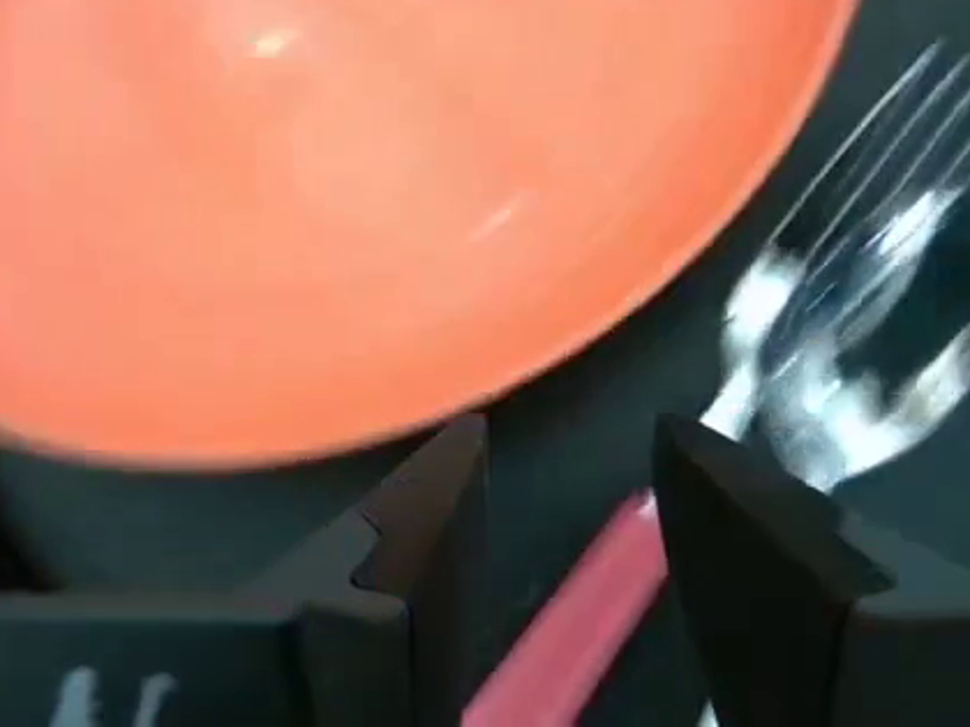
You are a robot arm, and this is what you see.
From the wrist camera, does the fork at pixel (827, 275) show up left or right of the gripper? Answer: right
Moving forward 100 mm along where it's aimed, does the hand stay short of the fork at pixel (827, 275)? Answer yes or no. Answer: No
